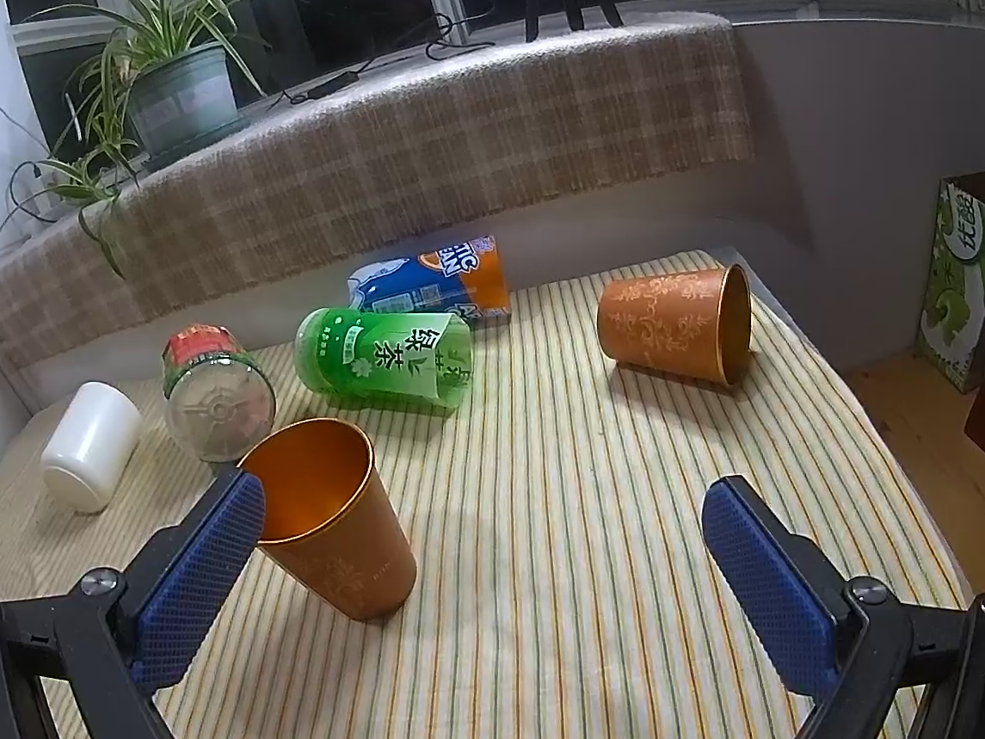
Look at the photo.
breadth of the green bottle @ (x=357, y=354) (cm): 5.7
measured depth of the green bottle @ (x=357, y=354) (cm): 35.1
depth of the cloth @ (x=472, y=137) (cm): 42.6
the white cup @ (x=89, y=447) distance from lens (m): 0.336
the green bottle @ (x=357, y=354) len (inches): 5.0
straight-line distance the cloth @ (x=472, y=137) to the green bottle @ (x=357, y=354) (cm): 20.6
